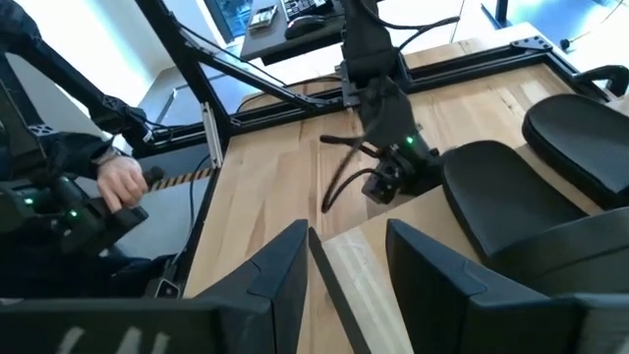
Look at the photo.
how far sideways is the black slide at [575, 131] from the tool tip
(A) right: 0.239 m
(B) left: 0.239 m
(A) right: 0.239 m
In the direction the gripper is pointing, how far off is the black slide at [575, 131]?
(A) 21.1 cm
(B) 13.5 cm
(A) 21.1 cm
